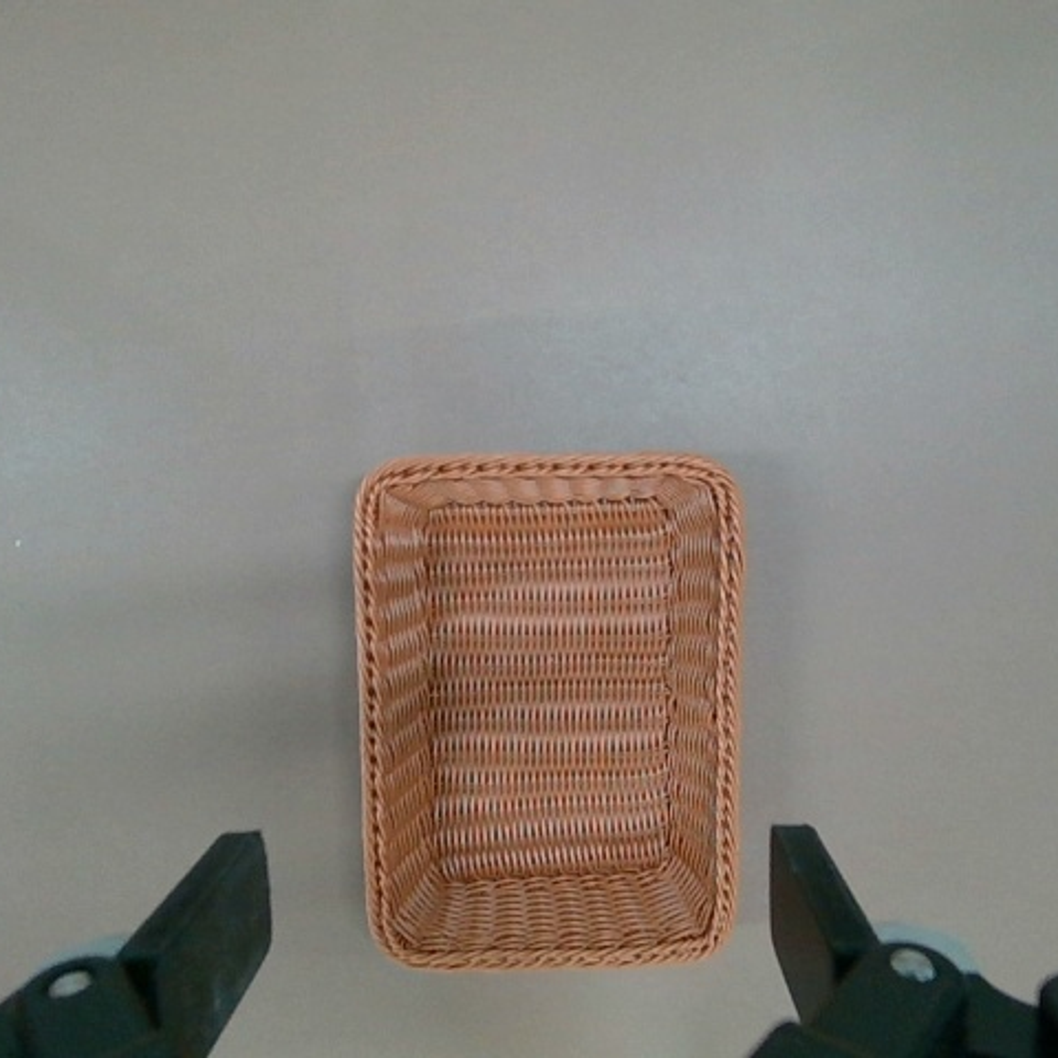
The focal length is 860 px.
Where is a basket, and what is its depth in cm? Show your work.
Position in the image: (549, 600)
Edge pixels: (547, 458), (553, 965)
Apparent span = sqrt((553 - 547)**2 + (965 - 458)**2) = 507 px
True span ~ 33.2 cm
Depth = focal length * true span / apparent span = 860 * 33.2 / 507 = 56.3 cm
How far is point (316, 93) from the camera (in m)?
0.55
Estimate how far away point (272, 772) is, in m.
0.60
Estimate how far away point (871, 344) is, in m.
0.58
